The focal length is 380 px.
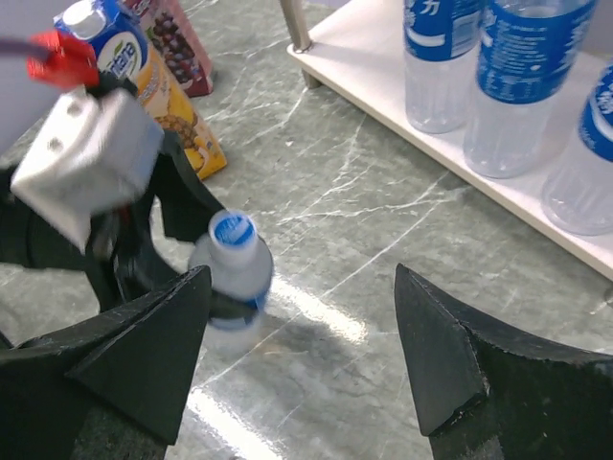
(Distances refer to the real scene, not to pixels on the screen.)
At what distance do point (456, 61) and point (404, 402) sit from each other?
0.308 metres

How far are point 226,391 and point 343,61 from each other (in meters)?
0.416

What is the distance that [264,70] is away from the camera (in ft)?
2.018

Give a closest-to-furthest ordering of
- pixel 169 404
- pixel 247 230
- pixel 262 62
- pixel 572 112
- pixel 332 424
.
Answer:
pixel 169 404 < pixel 247 230 < pixel 332 424 < pixel 572 112 < pixel 262 62

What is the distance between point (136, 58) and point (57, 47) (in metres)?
0.270

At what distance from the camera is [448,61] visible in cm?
32.0

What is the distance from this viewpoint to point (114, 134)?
0.143 meters

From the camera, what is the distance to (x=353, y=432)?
1.126 ft

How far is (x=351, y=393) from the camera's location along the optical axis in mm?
359

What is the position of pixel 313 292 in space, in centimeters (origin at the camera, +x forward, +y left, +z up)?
(41.6, 0.0, -7.1)

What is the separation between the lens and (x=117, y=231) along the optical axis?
0.620 ft

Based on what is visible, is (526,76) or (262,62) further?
(262,62)

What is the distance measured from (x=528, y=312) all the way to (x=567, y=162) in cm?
15.0

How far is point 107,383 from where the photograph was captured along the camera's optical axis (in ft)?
0.251

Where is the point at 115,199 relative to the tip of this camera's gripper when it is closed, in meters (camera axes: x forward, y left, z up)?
(0.006, 0.077, 0.030)

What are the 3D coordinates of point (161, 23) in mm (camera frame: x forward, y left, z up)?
(511, 209, 280)

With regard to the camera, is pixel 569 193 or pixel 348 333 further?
pixel 348 333

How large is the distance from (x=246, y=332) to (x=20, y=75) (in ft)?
2.428

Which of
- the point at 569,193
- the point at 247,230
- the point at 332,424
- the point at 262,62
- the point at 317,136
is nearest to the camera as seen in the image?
the point at 247,230

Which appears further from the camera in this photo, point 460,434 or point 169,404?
point 169,404

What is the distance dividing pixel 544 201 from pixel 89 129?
13.61 inches

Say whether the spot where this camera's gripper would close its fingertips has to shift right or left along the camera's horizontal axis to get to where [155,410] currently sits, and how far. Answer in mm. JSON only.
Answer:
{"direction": "left", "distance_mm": 36}

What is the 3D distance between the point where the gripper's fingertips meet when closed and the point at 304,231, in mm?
307

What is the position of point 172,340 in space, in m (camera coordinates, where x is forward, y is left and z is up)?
(0.110, 0.041, -0.033)

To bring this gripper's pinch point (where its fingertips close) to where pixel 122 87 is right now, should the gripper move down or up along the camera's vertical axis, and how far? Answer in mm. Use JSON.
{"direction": "up", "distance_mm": 77}

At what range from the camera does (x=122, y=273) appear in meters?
0.180

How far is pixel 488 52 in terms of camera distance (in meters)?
0.262
